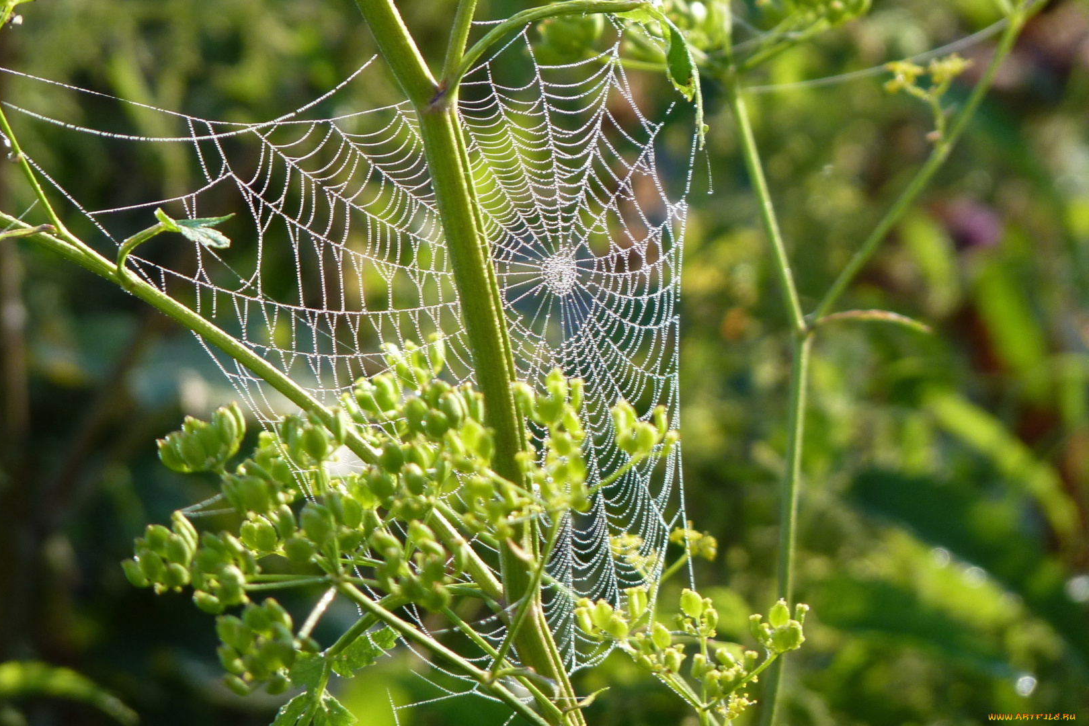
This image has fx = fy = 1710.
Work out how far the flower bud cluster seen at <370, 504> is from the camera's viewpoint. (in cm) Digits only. 29.6
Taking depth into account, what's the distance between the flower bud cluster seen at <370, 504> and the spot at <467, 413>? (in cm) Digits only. 2.5
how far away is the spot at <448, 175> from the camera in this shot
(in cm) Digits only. 29.5
